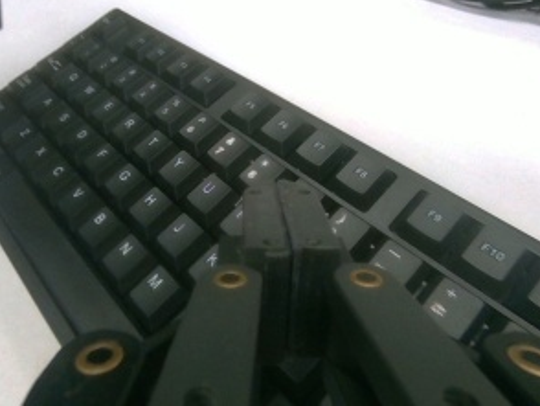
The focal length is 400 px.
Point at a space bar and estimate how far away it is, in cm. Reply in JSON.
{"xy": [81, 300], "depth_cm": 14.0}
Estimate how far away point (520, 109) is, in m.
0.171
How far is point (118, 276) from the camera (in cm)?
14.0
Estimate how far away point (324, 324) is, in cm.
7.6
